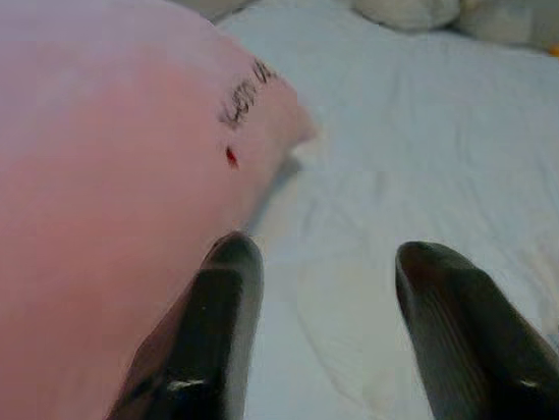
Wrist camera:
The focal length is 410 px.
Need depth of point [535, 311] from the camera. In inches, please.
around 12.7 inches
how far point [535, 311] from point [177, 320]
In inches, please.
around 13.6 inches
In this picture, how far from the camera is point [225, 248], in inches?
around 3.7 inches
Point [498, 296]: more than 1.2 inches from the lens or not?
yep
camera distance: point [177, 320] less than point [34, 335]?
yep
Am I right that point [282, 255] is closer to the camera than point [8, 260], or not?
nope
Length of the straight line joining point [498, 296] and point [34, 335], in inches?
around 5.0 inches
